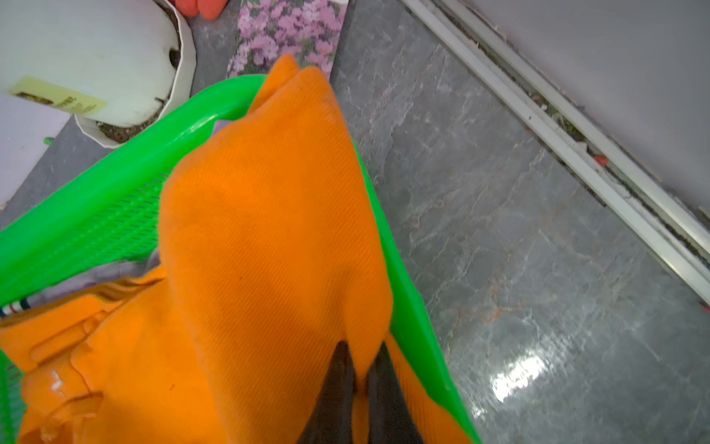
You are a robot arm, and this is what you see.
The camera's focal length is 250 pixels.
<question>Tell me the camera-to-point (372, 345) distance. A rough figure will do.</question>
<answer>Maybe 3 in.</answer>
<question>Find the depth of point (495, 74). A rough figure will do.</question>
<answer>The camera is 8 in from point (495, 74).</answer>
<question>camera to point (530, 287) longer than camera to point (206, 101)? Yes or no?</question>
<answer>Yes</answer>
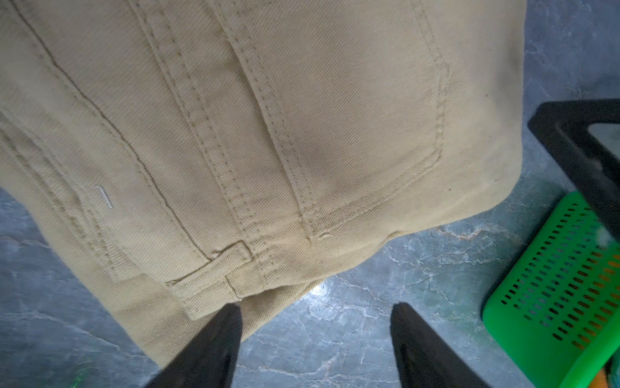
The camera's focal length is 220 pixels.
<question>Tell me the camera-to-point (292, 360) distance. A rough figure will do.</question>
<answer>Maybe 8 in.</answer>
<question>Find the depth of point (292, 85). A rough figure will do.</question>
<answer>The camera is 5 in from point (292, 85).</answer>
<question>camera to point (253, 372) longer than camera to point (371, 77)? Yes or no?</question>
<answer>Yes</answer>
